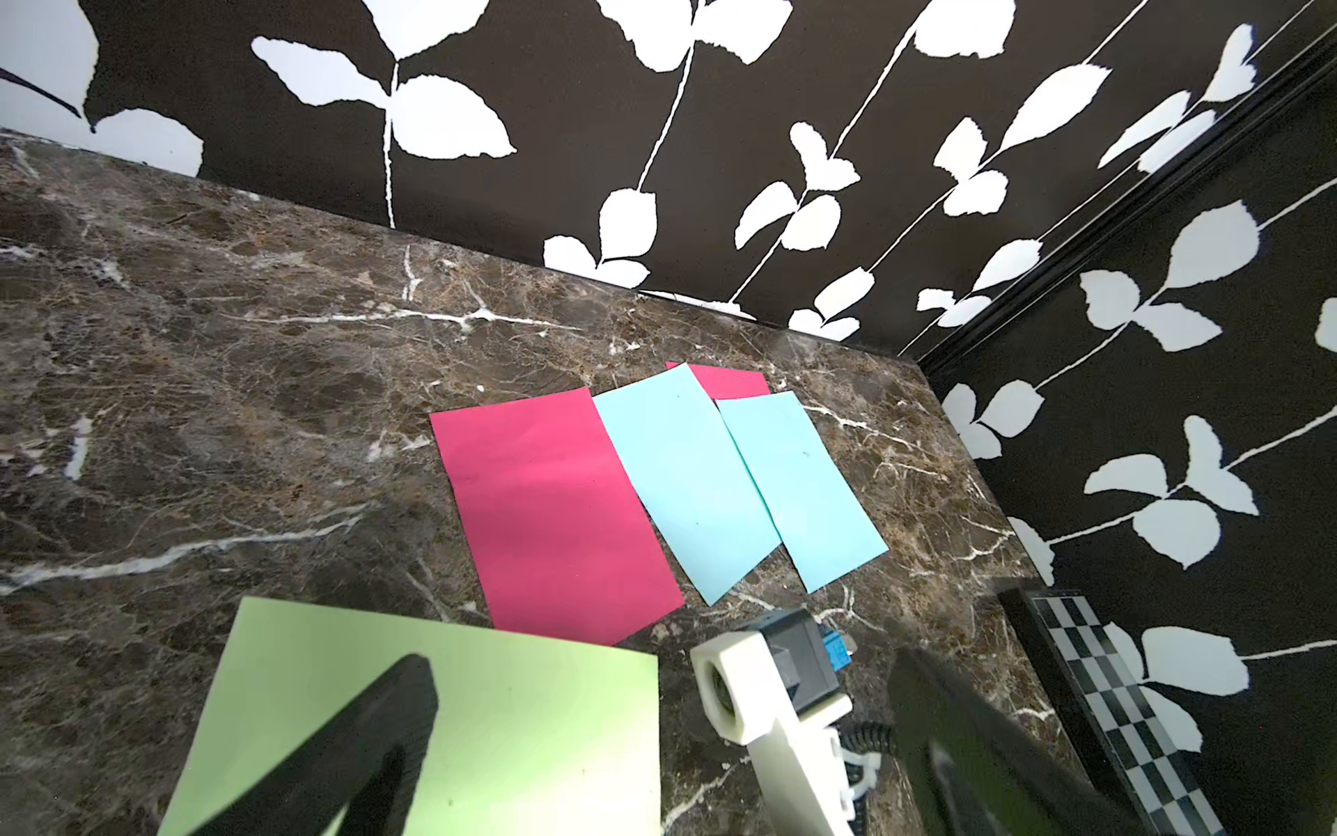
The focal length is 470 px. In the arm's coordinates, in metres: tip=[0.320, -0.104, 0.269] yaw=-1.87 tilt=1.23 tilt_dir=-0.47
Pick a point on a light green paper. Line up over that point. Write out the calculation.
Light green paper: at (545, 736)
Going straight down, the gripper lands at: (544, 736)
Error right in the image ~ 0.000 m
Error up in the image ~ 0.000 m
Image right, in the arm's axes = (cos(yaw), sin(yaw)) = (cos(-1.87), sin(-1.87)) = (-0.295, -0.956)
Image up, in the arm's axes = (-sin(yaw), cos(yaw)) = (0.956, -0.295)
Move = error right * image right + error up * image up = 0.000 * (-0.295, -0.956) + 0.000 * (0.956, -0.295) = (0.000, 0.000) m
Goal = tip + move = (0.320, -0.104) + (0.000, 0.000) = (0.320, -0.104) m
Distance to move = sqrt(0.000**2 + 0.000**2) = 0.000 m
Lined up before moving (within 0.02 m)? 0.000 < 0.02, so yes
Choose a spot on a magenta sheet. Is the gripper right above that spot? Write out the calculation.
Magenta sheet: at (568, 555)
Going straight down, the gripper lands at: (544, 736)
Error right in the image ~ 0.044 m
Error up in the image ~ 0.136 m
Image right, in the arm's axes = (cos(yaw), sin(yaw)) = (cos(-1.87), sin(-1.87)) = (-0.295, -0.956)
Image up, in the arm's axes = (-sin(yaw), cos(yaw)) = (0.956, -0.295)
Move = error right * image right + error up * image up = 0.044 * (-0.295, -0.956) + 0.136 * (0.956, -0.295) = (0.117, -0.082) m
Goal = tip + move = (0.320, -0.104) + (0.117, -0.082) = (0.437, -0.186) m
Distance to move = sqrt(0.117**2 + (-0.082)**2) = 0.143 m
Lined up (within 0.02 m)? 0.143 >= 0.02, so no
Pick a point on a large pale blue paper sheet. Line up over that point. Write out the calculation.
Large pale blue paper sheet: at (684, 465)
Going straight down, the gripper lands at: (544, 736)
Error right in the image ~ 0.151 m
Error up in the image ~ 0.244 m
Image right, in the arm's axes = (cos(yaw), sin(yaw)) = (cos(-1.87), sin(-1.87)) = (-0.295, -0.956)
Image up, in the arm's axes = (-sin(yaw), cos(yaw)) = (0.956, -0.295)
Move = error right * image right + error up * image up = 0.151 * (-0.295, -0.956) + 0.244 * (0.956, -0.295) = (0.189, -0.216) m
Goal = tip + move = (0.320, -0.104) + (0.189, -0.216) = (0.509, -0.320) m
Distance to move = sqrt(0.189**2 + (-0.216)**2) = 0.287 m
Lined up before moving (within 0.02 m)? 0.287 >= 0.02, so no
